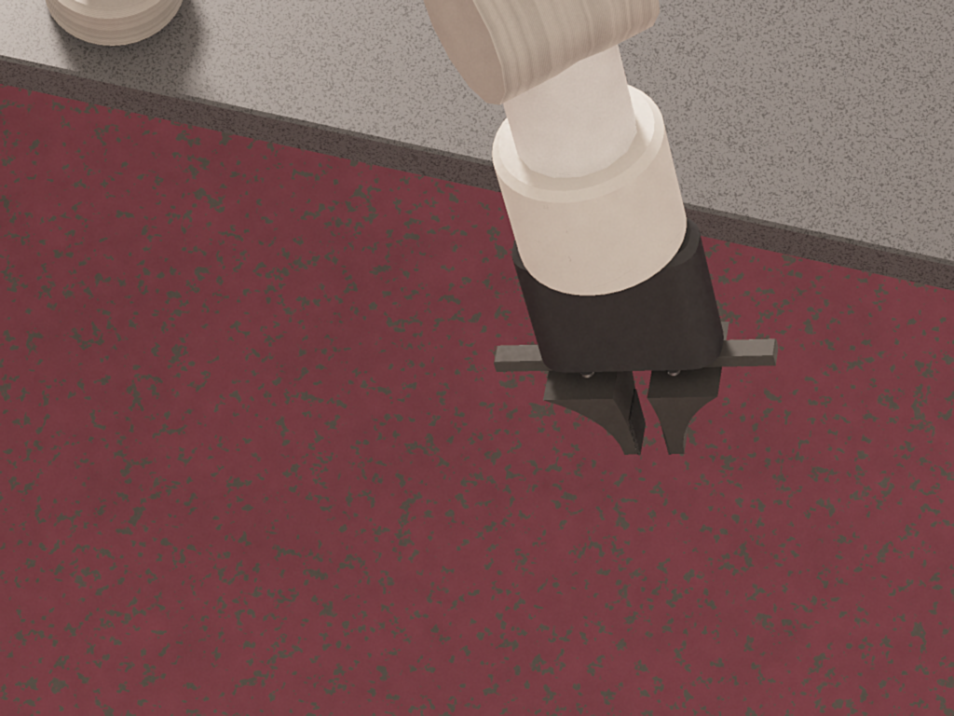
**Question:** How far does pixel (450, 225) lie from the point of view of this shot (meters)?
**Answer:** 2.7 m.

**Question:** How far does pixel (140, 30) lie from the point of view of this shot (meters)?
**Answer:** 1.8 m.

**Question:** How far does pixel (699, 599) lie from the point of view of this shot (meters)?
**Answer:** 2.6 m.

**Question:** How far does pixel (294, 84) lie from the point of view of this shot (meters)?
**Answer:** 1.8 m.

